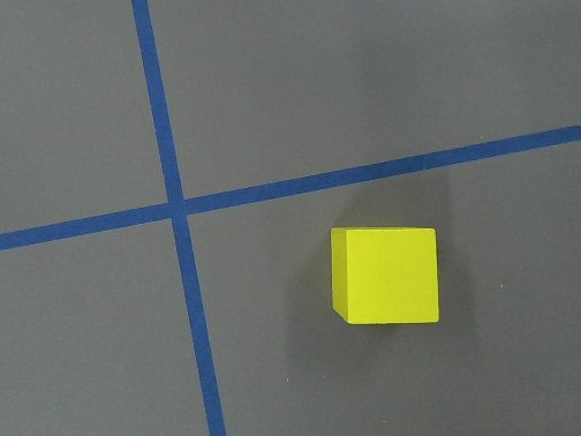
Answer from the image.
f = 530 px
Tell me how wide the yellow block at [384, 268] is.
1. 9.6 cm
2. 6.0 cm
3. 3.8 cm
2. 6.0 cm
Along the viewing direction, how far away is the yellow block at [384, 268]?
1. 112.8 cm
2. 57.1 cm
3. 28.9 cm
3. 28.9 cm
